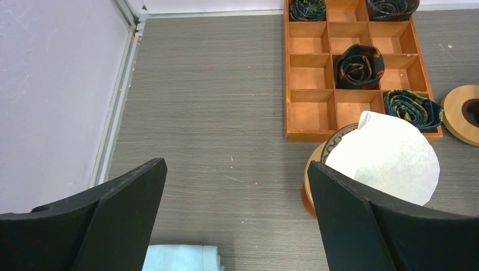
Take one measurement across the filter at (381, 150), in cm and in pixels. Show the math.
Real size ≈ 9.2 cm
Edges: (346, 134), (438, 177)
Size in pixels = √((438 − 346)² + (177 − 134)²) = 102 px
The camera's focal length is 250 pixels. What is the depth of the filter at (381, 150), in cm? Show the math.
Depth = focal length × real size / size in pixels = 250 × 9.2 / 102 = 22.5 cm
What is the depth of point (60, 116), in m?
0.440
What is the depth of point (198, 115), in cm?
51.1
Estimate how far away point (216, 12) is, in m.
0.616
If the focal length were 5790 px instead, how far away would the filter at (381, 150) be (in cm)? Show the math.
Depth = focal length × real size / size in pixels = 5790 × 9.2 / 102 = 522.2 cm
